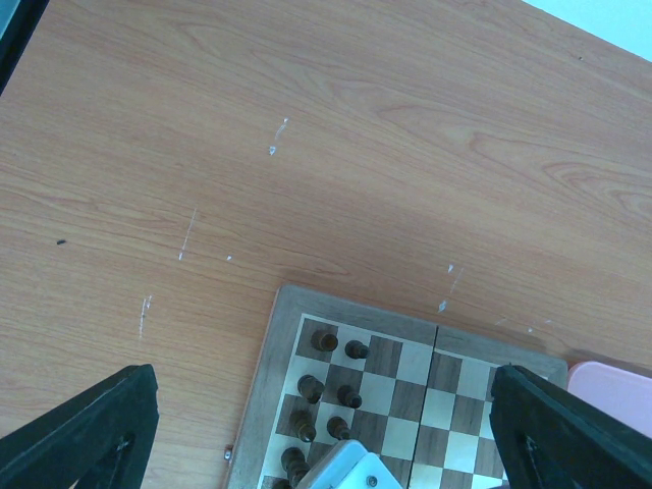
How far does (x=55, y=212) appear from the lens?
318 mm

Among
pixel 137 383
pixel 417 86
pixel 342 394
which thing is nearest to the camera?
pixel 137 383

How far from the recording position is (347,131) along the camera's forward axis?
38.9 centimetres

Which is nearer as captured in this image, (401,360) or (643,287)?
(401,360)

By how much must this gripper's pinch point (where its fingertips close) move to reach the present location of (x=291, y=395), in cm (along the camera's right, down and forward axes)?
(-2.5, 8.4, 22.0)

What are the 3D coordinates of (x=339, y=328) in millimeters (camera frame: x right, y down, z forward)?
(15, 68, 332)

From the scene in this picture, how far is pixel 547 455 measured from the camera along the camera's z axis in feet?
0.24

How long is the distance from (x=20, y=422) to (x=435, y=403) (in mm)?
323

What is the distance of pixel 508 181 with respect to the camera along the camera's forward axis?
422 millimetres

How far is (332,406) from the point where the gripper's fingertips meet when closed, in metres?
0.24

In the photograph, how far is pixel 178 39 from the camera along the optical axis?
14.36 inches

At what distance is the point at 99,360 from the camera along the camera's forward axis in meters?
0.31

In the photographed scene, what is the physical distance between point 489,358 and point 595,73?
37.6cm

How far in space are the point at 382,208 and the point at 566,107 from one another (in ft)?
0.88

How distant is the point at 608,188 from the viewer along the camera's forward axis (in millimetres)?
453

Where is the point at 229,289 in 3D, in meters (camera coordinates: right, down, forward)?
(-0.079, 0.037, 0.340)

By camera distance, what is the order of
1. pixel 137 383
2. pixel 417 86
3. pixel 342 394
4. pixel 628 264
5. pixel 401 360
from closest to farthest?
pixel 137 383
pixel 342 394
pixel 401 360
pixel 417 86
pixel 628 264

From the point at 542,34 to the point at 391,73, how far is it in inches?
8.29

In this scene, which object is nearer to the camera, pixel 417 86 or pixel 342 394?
pixel 342 394

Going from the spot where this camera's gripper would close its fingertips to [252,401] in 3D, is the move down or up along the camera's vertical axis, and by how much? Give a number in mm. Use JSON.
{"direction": "down", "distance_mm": 86}

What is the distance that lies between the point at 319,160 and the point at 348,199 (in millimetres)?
46

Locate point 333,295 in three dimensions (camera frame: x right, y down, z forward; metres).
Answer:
(0.010, 0.042, 0.337)

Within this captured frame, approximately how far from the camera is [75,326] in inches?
12.16

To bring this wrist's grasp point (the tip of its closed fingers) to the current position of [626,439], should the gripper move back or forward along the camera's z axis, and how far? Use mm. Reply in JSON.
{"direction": "back", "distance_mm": 36}

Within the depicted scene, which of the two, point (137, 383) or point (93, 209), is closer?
point (137, 383)

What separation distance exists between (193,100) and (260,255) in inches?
6.04

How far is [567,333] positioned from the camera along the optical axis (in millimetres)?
411
